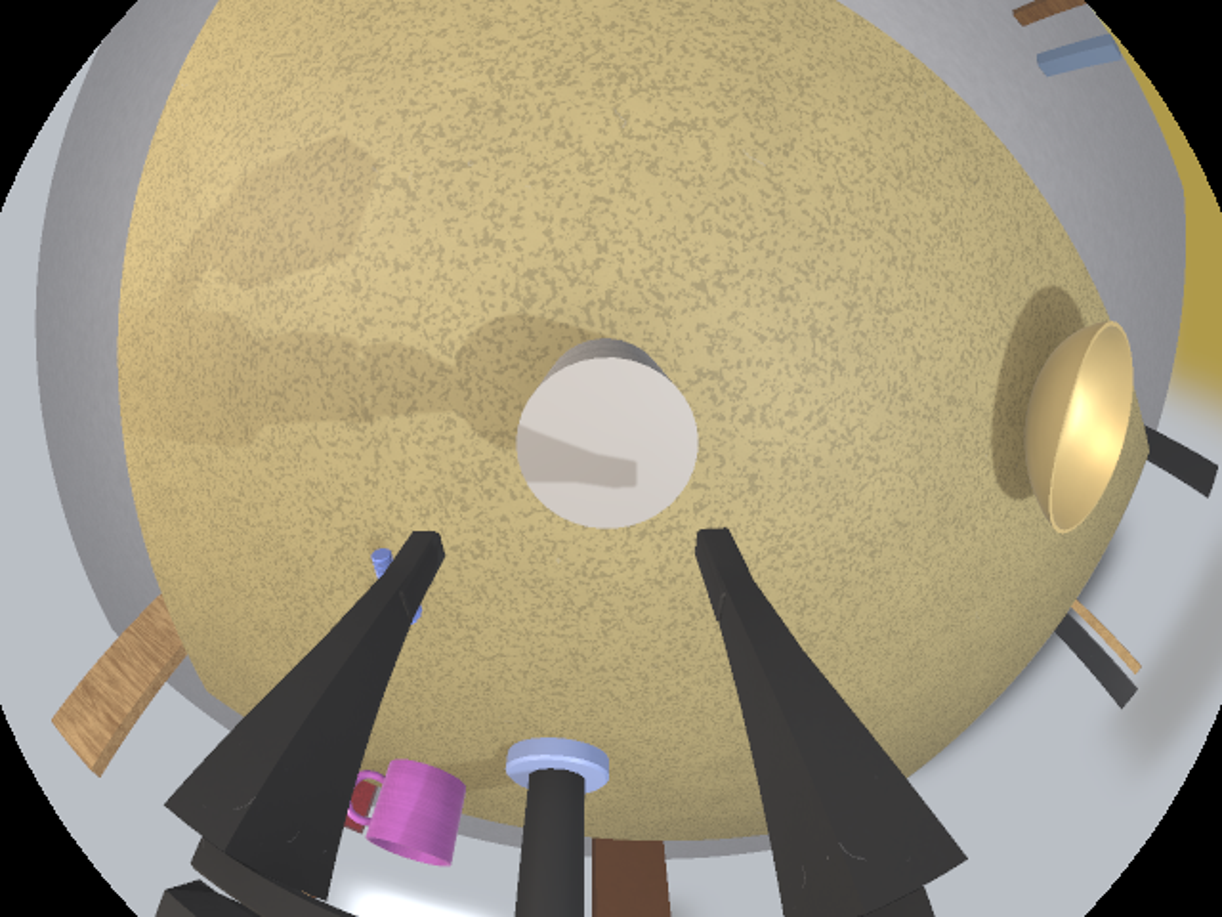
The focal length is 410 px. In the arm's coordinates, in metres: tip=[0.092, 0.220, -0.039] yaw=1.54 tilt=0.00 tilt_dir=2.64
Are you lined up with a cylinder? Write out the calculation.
Cylinder: pixel (606, 436)
Going straight down, the gripper lands at: (573, 488)
Error right in the image ≈ 0.011 m
Error up in the image ≈ 0.016 m
Image right, in the arm's axes = (cos(yaw), sin(yaw)) = (cos(1.54), sin(1.54)) = (0.031, 1.000)
Image up, in the arm's axes = (-sin(yaw), cos(yaw)) = (-1.000, 0.031)
Move = error right · image right + error up · image up = 0.011 · (0.031, 1.000) + 0.016 · (-1.000, 0.031) = (-0.016, 0.011) m
New position = tip + move = (0.092, 0.220) + (-0.016, 0.011) = (0.076, 0.231) m
Length of the move = √((-0.016)² + 0.011²) = 0.019 m
Lined up (within 0.02 m)? 0.019 < 0.02, so yes
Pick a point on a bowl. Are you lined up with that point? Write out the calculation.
Bowl: pixel (1053, 419)
Going straight down, the gripper lands at: (573, 488)
Error right in the image ≈ 0.265 m
Error up in the image ≈ 0.022 m
Image right, in the arm's axes = (cos(yaw), sin(yaw)) = (cos(1.54), sin(1.54)) = (0.031, 1.000)
Image up, in the arm's axes = (-sin(yaw), cos(yaw)) = (-1.000, 0.031)
Move = error right · image right + error up · image up = 0.265 · (0.031, 1.000) + 0.022 · (-1.000, 0.031) = (-0.014, 0.266) m
New position = tip + move = (0.092, 0.220) + (-0.014, 0.266) = (0.078, 0.486) m
Length of the move = √((-0.014)² + 0.266²) = 0.266 m
Lined up (within 0.02 m)? 0.266 ≥ 0.02, so no
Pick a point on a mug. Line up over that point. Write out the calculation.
Mug: pixel (415, 812)
Going straight down, the gripper lands at: (573, 488)
Error right in the image ≈ -0.179 m
Error up in the image ≈ -0.348 m
Image right, in the arm's axes = (cos(yaw), sin(yaw)) = (cos(1.54), sin(1.54)) = (0.031, 1.000)
Image up, in the arm's axes = (-sin(yaw), cos(yaw)) = (-1.000, 0.031)
Move = error right · image right + error up · image up = -0.179 · (0.031, 1.000) + (-0.348) · (-1.000, 0.031) = (0.342, -0.190) m
New position = tip + move = (0.092, 0.220) + (0.342, -0.190) = (0.434, 0.030) m
Length of the move = √(0.342² + (-0.190)²) = 0.391 m
Lined up already (within 0.02 m)? 0.391 ≥ 0.02, so no
